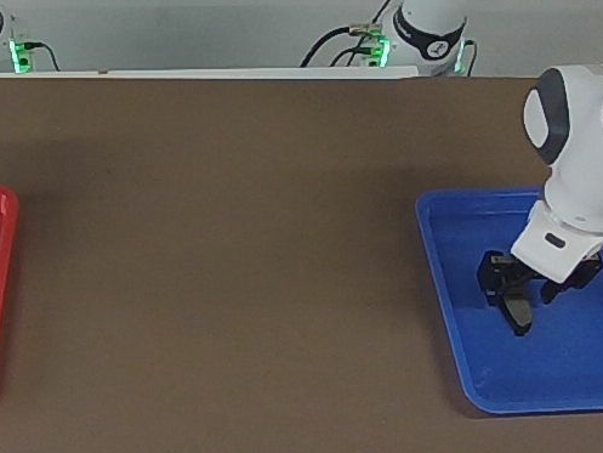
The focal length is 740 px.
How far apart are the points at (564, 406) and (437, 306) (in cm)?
18.9
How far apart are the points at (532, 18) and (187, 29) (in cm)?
91.6
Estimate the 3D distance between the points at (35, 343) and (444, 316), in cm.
53.1
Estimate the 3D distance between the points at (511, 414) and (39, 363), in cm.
58.5
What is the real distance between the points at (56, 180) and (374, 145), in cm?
49.3
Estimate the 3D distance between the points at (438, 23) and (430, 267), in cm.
48.4
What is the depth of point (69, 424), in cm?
89.8
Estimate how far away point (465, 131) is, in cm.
117.7
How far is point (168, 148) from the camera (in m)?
1.149
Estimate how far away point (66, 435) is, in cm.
88.8
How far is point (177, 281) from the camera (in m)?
1.014
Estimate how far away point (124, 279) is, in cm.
101.5
